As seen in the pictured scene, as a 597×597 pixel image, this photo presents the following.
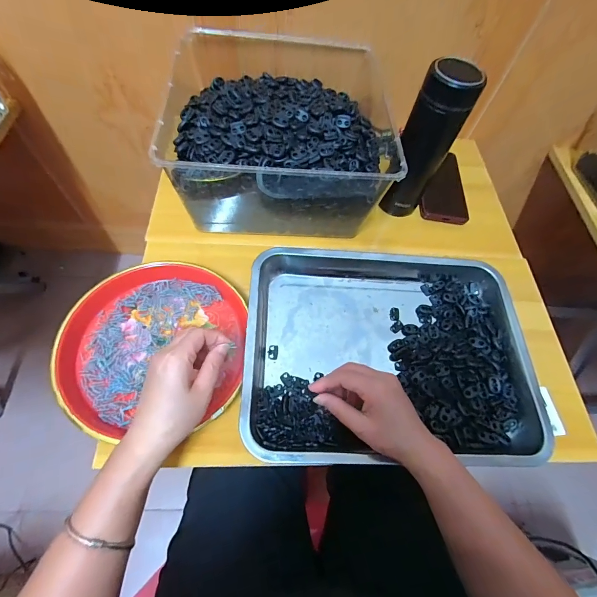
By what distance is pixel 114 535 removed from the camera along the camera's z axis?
0.830ft

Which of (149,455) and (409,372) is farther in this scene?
(409,372)

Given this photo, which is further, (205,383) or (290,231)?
(290,231)

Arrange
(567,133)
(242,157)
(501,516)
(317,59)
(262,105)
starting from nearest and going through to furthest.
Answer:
(501,516) → (242,157) → (262,105) → (317,59) → (567,133)

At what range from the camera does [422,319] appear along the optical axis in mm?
473

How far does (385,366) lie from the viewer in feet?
1.434

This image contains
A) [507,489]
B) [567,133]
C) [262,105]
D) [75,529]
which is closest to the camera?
[75,529]

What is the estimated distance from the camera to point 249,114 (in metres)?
0.450

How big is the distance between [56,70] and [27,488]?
0.938 meters

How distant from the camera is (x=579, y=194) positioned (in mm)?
725

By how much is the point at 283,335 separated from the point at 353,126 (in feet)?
1.035

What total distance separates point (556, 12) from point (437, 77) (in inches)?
17.89

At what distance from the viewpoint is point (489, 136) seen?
2.722 feet

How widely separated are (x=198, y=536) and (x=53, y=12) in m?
0.892

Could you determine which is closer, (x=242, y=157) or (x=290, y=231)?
(x=242, y=157)

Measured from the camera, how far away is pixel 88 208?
923mm

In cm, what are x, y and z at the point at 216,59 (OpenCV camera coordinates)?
(-14.4, -42.2, 57.7)

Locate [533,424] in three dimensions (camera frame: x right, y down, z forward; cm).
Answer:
(28.8, 15.4, 40.1)

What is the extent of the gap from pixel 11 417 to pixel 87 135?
73.2cm

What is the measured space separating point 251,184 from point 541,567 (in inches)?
19.71

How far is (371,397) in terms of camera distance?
0.322 m

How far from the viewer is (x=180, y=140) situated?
0.437 m

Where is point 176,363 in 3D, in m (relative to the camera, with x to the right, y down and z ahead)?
(-0.109, 0.057, 0.290)
